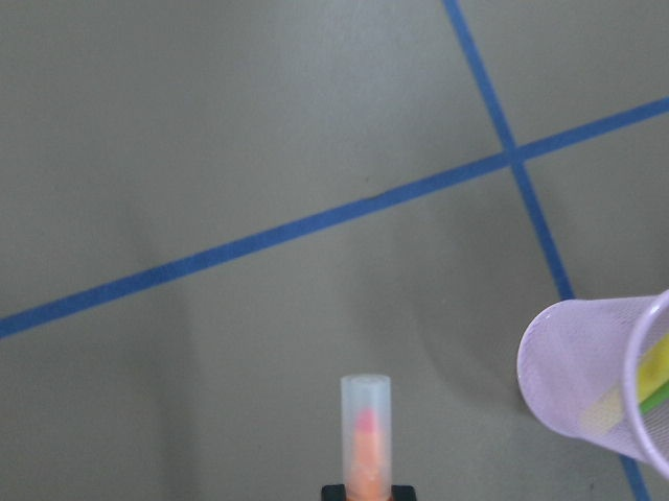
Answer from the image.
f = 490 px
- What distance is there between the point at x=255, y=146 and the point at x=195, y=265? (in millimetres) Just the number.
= 80
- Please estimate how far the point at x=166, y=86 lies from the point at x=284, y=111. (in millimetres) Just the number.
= 72
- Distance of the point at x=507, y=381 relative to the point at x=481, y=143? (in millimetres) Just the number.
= 151
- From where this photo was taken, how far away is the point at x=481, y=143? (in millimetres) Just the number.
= 314
